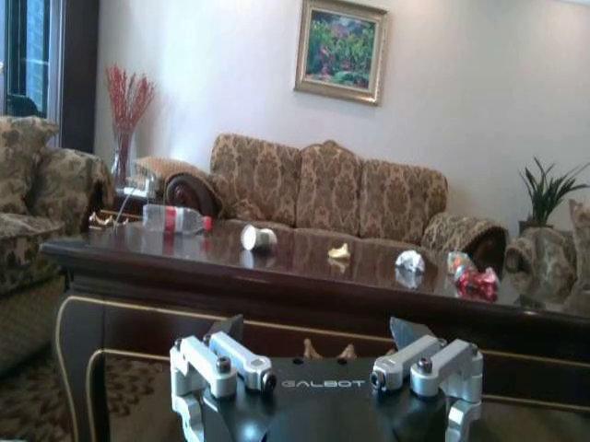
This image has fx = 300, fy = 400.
point column 368, row 157 to the red cap at column 207, row 223 depth separation: 6.0 feet.
the crumpled white paper at column 410, row 261 distance to camera: 3.2 feet.
deeper object, the yellowish scrap at column 339, row 250 vs point column 201, row 193: Point column 201, row 193.
